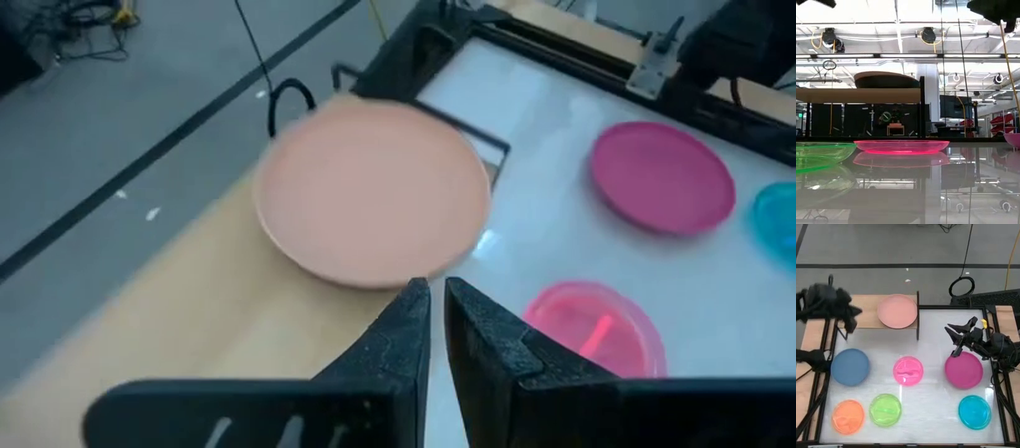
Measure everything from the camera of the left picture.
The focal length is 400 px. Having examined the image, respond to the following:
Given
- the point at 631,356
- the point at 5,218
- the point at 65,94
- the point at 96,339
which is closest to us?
the point at 96,339

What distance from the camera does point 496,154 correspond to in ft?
1.981

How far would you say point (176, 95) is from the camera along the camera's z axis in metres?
1.849

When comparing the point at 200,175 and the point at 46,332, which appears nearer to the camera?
the point at 46,332

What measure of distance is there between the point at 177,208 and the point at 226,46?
0.979 metres

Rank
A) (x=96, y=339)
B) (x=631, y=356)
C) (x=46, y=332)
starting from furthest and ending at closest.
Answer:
(x=46, y=332)
(x=631, y=356)
(x=96, y=339)

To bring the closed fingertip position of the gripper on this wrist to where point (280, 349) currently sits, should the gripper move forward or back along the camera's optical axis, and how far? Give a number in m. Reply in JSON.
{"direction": "forward", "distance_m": 0.212}

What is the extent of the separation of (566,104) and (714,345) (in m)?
0.411

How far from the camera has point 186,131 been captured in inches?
69.01

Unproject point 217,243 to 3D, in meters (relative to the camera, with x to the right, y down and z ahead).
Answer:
(-0.170, 0.014, 0.374)

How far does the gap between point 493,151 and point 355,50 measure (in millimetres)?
1747

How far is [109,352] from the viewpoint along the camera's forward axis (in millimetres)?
329

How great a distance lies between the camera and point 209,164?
5.494 feet

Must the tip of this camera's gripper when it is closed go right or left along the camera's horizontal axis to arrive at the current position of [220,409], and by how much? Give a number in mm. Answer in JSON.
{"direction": "left", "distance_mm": 26}

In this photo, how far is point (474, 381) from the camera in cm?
7.7

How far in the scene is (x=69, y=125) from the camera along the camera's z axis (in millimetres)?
1730

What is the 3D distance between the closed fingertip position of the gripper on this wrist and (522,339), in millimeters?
42

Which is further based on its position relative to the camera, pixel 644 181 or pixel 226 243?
pixel 644 181

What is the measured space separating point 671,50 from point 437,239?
662mm

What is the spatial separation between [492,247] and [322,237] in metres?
0.257

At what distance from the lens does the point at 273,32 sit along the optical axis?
6.962 ft

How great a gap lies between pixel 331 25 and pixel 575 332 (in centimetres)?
220.8

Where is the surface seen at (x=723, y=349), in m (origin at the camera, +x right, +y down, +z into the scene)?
(0.380, 0.142, 0.470)

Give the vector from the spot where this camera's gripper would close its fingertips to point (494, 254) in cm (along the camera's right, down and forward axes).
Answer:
(11.2, 1.5, 41.4)

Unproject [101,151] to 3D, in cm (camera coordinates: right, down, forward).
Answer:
(-125.7, -32.4, 167.0)

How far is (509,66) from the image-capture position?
28.15 inches

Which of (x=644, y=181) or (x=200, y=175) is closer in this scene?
(x=644, y=181)
